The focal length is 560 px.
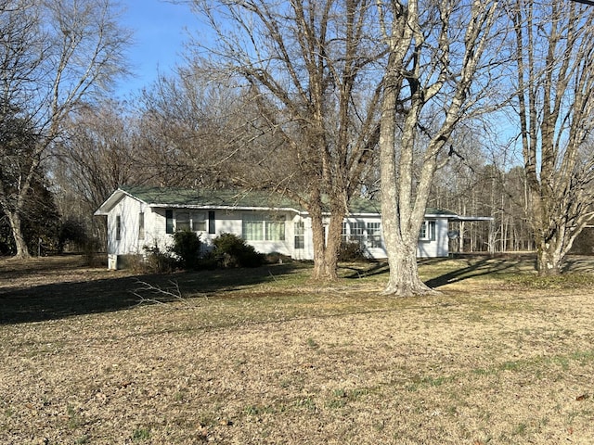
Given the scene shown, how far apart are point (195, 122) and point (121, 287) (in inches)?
357

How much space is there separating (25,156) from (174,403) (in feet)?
31.6

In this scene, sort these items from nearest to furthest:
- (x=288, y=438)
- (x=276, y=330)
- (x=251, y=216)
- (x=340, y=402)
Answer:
(x=288, y=438)
(x=340, y=402)
(x=276, y=330)
(x=251, y=216)

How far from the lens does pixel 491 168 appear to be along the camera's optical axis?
17.6m

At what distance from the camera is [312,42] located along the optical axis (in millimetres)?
15344

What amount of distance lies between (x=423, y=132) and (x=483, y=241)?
1385 inches

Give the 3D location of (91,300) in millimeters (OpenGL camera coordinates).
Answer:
(-4942, -1885, -13398)

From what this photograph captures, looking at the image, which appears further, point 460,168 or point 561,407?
point 460,168

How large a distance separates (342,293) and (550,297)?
482 centimetres

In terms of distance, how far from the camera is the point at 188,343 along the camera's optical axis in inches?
303

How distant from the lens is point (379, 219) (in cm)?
2958

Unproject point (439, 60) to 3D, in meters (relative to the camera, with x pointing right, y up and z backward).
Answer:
(3.03, 3.45, -11.87)

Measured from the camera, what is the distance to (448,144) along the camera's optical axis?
14148 millimetres

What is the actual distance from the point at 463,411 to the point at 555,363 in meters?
2.19

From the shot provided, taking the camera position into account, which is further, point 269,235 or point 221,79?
point 269,235

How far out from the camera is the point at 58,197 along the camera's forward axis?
43094 millimetres

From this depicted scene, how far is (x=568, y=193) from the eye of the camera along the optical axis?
1566 cm

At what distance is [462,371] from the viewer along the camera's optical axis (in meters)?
6.02

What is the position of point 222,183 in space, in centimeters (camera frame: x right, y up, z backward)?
(-246, 130, -1834)

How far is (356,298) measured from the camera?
12547 mm

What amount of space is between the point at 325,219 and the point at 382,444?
23093 millimetres

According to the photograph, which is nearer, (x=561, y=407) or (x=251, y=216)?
(x=561, y=407)

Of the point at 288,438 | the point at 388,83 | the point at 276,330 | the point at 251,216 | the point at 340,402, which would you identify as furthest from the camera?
the point at 251,216
